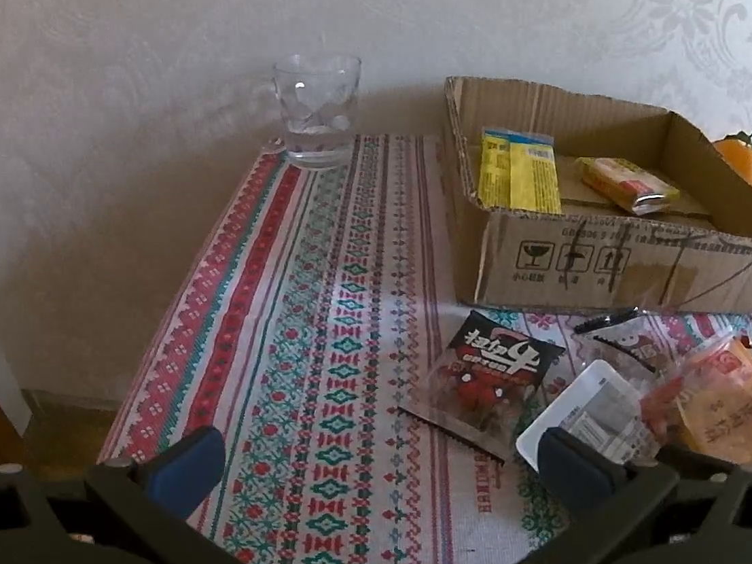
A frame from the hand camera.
1. what depth is the cardboard box near [725, 253] at
Give it in inches. Number only.
10.4
2. With the gripper opened to 4.4 in, will the black-red packet near [479, 384] fit between the fingers? (Y/N)
Y
3. What distance is the black-red packet near [479, 384] from the camera at? Give it in inches. Number only.
9.4
